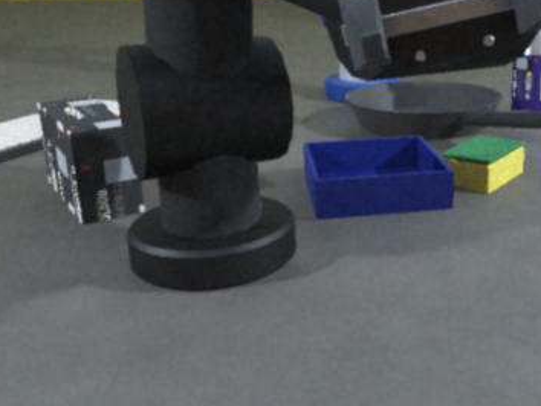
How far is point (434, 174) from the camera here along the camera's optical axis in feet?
2.324

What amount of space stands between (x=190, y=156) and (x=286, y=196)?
0.237 metres

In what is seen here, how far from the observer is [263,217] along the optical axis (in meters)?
0.641

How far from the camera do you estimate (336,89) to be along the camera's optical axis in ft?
4.022

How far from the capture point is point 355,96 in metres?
1.100

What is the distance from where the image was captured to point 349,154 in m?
0.846

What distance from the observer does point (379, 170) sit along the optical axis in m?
0.850

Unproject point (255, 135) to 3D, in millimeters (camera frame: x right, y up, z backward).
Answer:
(-11, 55, -580)

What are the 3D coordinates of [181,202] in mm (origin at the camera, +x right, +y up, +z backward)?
(-71, 1, -601)

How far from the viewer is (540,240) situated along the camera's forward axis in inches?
24.90

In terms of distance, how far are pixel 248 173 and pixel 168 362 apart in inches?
6.90

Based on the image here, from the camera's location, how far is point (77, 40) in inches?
86.34

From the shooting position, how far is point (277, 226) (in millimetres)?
619

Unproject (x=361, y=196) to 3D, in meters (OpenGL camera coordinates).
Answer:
(0.091, 0.007, -0.713)
